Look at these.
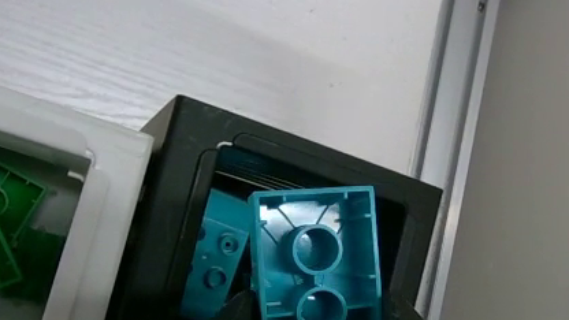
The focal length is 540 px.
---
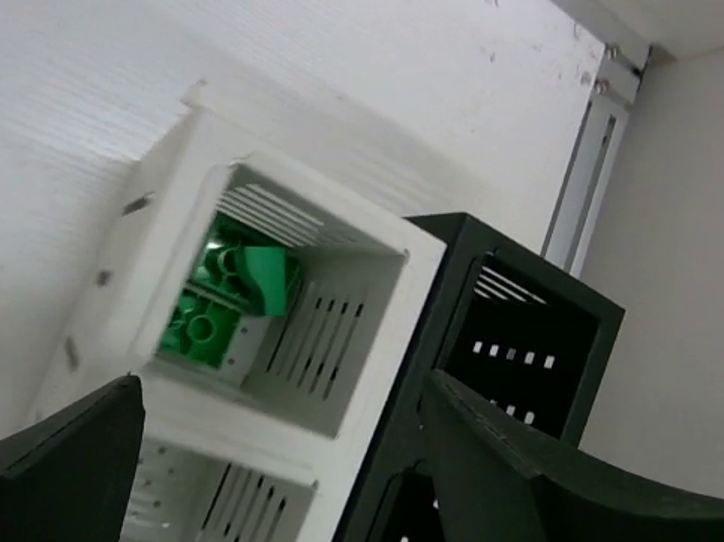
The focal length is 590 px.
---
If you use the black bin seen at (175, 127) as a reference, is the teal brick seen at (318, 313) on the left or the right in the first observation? Right
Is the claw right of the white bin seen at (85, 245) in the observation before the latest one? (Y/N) Y
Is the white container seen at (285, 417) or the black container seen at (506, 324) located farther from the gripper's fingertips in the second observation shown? The black container
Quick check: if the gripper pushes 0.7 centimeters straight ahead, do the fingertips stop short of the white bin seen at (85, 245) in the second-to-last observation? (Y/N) Y
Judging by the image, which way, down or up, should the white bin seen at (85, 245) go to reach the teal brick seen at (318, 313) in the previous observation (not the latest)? Down
